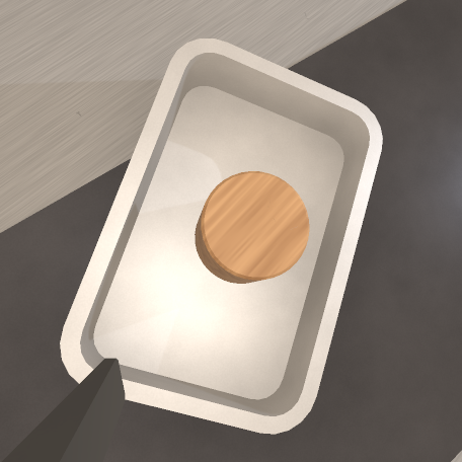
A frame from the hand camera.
* **estimated depth of the tray at (159, 268):** 22.1 cm
* **estimated depth of the cylinder at (251, 228):** 19.0 cm
* **estimated depth of the point at (130, 185):** 18.9 cm
* **estimated depth of the point at (186, 285):** 22.3 cm
* **up-down alignment to the cylinder at (251, 228), tool frame:** 1.2 cm up
* **shift to point the gripper at the point at (130, 185):** 7.2 cm to the left and 2.9 cm up
